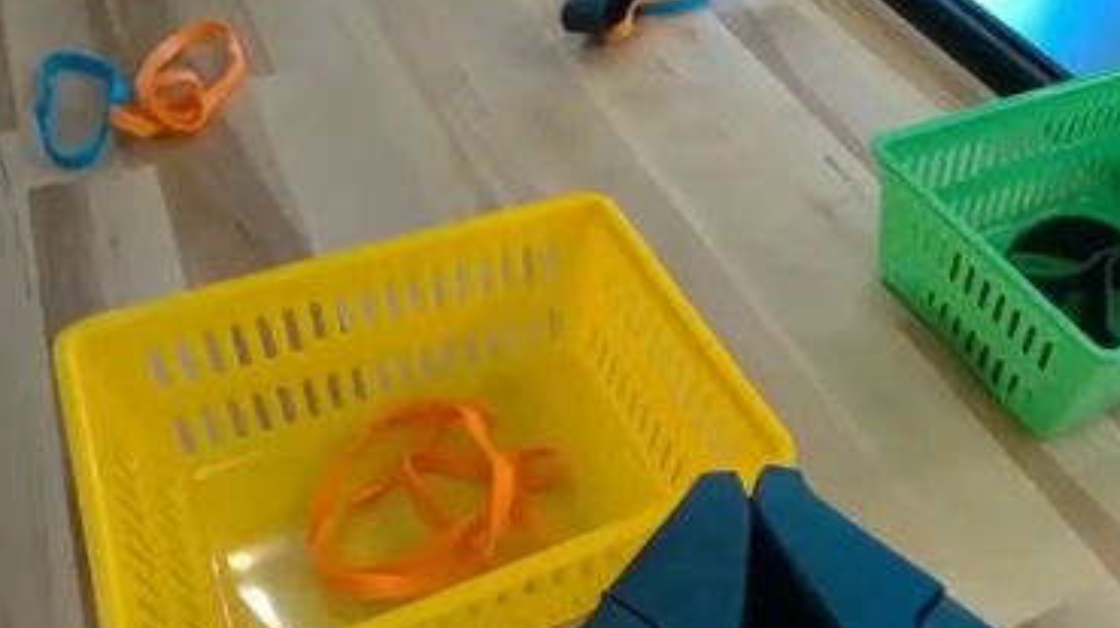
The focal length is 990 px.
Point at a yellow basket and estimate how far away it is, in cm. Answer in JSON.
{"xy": [511, 310], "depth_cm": 30.4}
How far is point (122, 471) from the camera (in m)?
0.236
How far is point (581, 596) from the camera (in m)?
0.246
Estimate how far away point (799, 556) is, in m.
0.081
